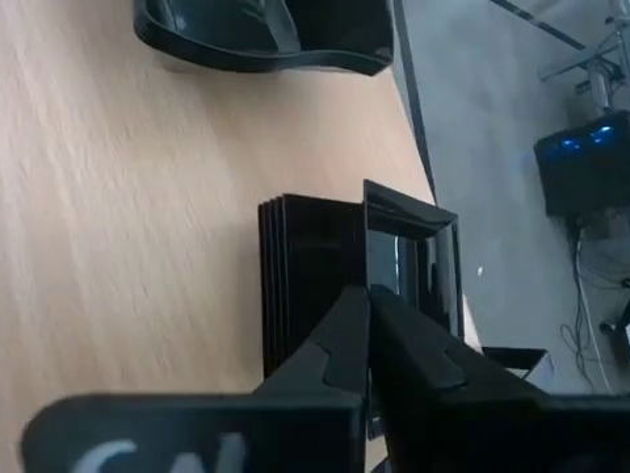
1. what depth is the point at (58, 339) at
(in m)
About 0.1 meters
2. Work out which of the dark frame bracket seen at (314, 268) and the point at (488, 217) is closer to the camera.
The dark frame bracket seen at (314, 268)
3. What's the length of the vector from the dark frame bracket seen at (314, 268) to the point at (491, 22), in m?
About 2.9 meters
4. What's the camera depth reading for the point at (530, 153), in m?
About 2.5 meters
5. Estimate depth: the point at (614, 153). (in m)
About 2.2 meters
